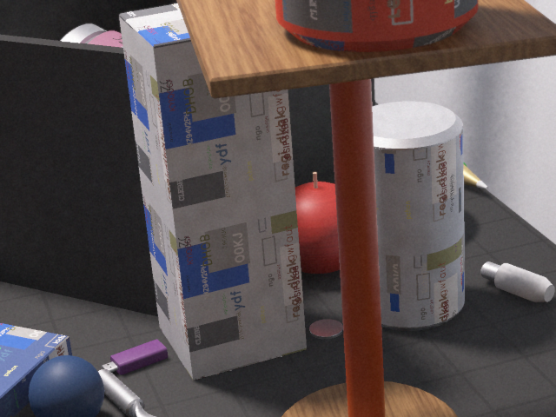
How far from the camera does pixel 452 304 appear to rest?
0.733 metres

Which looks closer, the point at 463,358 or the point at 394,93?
the point at 463,358

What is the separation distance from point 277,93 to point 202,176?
5.9 centimetres

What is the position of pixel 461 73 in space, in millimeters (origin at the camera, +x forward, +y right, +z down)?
(1603, 236, -173)

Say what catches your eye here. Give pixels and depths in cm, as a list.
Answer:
- can [419,214]: 69.8 cm
- box [214,203]: 66.4 cm

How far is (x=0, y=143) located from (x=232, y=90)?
353 mm

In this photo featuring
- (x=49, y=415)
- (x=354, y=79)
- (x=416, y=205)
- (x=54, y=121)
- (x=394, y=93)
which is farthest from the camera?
(x=394, y=93)

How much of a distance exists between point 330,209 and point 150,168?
140mm

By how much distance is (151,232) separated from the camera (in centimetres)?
71.9

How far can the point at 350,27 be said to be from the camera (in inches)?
18.17

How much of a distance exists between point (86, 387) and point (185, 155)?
0.432ft

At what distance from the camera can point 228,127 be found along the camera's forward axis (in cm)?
65.1

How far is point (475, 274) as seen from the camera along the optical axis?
2.596 feet

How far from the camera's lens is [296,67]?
18.13 inches

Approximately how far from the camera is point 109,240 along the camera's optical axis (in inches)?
30.10

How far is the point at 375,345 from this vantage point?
60.4cm

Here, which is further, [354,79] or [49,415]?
[49,415]

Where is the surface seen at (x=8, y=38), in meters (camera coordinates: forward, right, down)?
(0.741, -0.160, -0.101)
